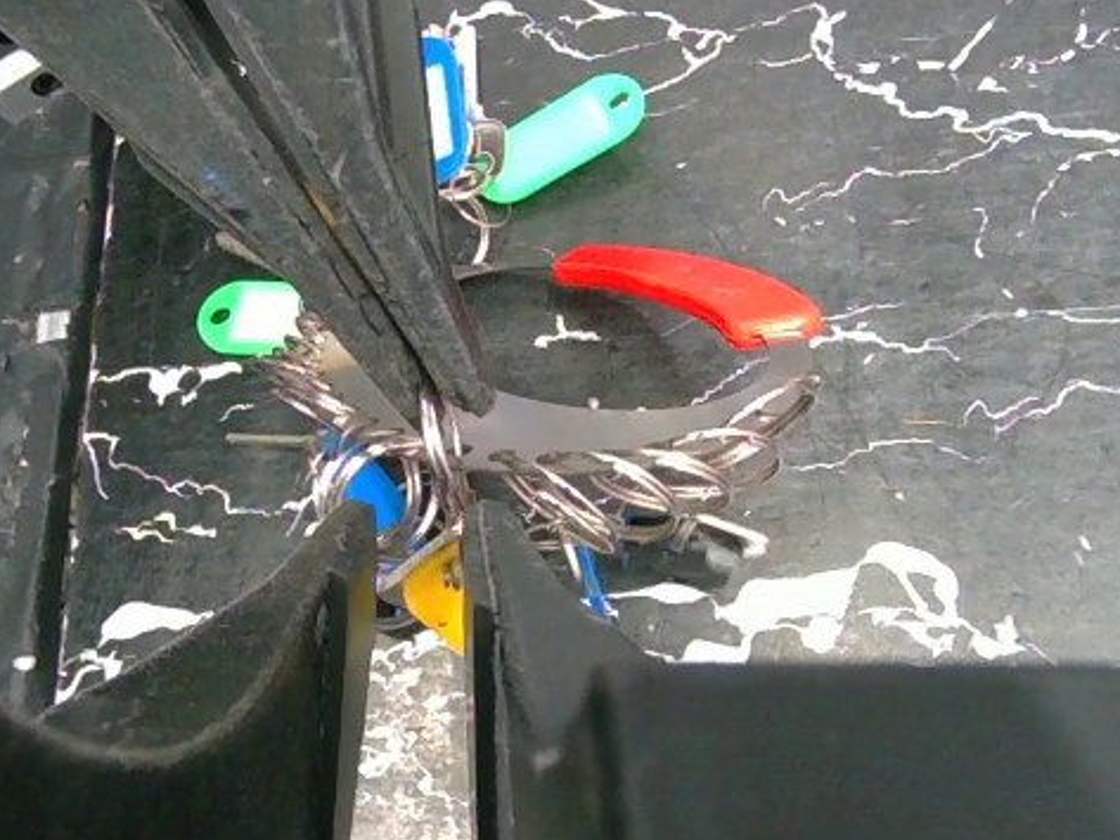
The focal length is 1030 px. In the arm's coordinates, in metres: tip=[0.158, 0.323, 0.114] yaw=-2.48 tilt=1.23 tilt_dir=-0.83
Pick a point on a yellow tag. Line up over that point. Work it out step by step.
Yellow tag: at (434, 585)
Where the gripper would land: (437, 544)
Error right in the image ≈ -0.002 m
Error up in the image ≈ -0.006 m
Image right, in the arm's axes = (cos(yaw), sin(yaw)) = (cos(-2.48), sin(-2.48)) = (-0.789, -0.614)
Image up, in the arm's axes = (-sin(yaw), cos(yaw)) = (0.614, -0.789)
Move = error right × image right + error up × image up = -0.002 × (-0.789, -0.614) + (-0.006) × (0.614, -0.789) = (-0.002, 0.006) m
Goal = tip + move = (0.158, 0.323) + (-0.002, 0.006) = (0.156, 0.329) m
Length of the move = √((-0.002)² + 0.006²) = 0.006 m
Lined up to begin with (within 0.02 m)? 0.006 < 0.02, so yes
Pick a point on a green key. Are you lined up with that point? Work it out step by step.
Green key: at (588, 119)
Where the gripper would land: (437, 544)
Error right in the image ≈ 0.025 m
Error up in the image ≈ 0.120 m
Image right, in the arm's axes = (cos(yaw), sin(yaw)) = (cos(-2.48), sin(-2.48)) = (-0.789, -0.614)
Image up, in the arm's axes = (-sin(yaw), cos(yaw)) = (0.614, -0.789)
Move = error right × image right + error up × image up = 0.025 × (-0.789, -0.614) + 0.120 × (0.614, -0.789) = (0.054, -0.110) m
Goal = tip + move = (0.158, 0.323) + (0.054, -0.110) = (0.212, 0.213) m
Length of the move = √(0.054² + (-0.110)²) = 0.123 m
Lined up (within 0.02 m)? 0.123 ≥ 0.02, so no
